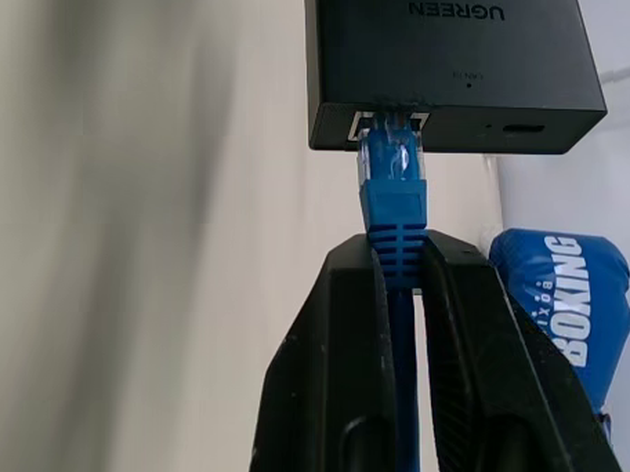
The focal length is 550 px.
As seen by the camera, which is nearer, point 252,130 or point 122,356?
point 122,356

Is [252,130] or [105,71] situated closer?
[105,71]

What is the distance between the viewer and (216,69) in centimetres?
23.8

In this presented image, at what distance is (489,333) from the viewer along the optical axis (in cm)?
6.7

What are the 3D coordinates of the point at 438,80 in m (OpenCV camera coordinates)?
(0.024, -0.030, 0.103)

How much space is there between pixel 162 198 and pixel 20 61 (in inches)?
2.48

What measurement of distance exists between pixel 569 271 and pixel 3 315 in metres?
0.588

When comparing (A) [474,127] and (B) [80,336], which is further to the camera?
(B) [80,336]

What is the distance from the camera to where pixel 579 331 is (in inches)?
23.38

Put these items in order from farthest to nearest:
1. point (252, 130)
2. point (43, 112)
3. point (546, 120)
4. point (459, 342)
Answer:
point (252, 130) > point (43, 112) > point (546, 120) > point (459, 342)

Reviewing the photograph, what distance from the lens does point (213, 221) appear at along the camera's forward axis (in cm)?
22.1

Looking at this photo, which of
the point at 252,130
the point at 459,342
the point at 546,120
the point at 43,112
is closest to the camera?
the point at 459,342

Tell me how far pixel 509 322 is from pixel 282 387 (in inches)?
1.15

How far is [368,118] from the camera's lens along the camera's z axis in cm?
10.5

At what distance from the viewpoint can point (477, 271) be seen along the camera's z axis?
79 mm

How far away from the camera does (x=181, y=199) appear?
0.207 meters

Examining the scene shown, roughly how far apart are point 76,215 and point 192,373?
0.227ft

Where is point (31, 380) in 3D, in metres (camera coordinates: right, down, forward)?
(-0.073, 0.037, 0.146)

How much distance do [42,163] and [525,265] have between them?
1.808ft

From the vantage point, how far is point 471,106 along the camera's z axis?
102 mm

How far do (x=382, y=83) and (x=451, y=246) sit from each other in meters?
0.034

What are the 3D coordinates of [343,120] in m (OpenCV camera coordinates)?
(0.006, -0.022, 0.106)

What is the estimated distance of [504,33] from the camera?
0.358 ft
